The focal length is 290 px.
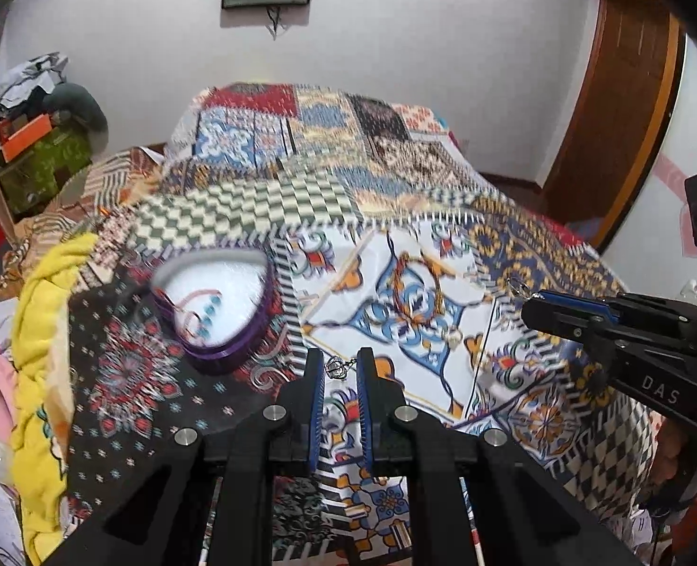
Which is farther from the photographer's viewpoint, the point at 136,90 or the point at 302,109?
the point at 136,90

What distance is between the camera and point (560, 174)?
5.238ft

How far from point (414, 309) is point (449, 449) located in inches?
7.55

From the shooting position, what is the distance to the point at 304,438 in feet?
0.233

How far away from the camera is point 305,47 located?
3.424ft

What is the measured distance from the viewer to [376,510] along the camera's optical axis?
127mm

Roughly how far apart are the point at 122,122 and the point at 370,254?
1656 millimetres

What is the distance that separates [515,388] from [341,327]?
15.2cm

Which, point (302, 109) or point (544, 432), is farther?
point (302, 109)

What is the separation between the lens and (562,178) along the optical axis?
1580 mm

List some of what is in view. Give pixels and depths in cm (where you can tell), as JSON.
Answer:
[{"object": "yellow cloth", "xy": [43, 311]}, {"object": "wooden door", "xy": [625, 98]}, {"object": "purple heart-shaped box", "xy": [218, 301], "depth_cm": 20.0}, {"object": "patchwork bedspread", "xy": [436, 193]}, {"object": "small silver crown-shaped jewel", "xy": [337, 369], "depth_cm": 19.8}, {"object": "ring", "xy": [516, 287]}]

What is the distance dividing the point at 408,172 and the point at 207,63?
47.57 inches

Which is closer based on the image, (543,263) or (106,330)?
(106,330)

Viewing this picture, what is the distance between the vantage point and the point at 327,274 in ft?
0.845

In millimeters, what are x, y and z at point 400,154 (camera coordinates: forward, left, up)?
(636, -125, 305)

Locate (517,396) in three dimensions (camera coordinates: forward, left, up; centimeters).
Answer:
(19.0, -13.5, -9.0)

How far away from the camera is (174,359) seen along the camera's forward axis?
0.183 meters

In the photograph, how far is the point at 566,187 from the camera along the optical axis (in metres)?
1.561
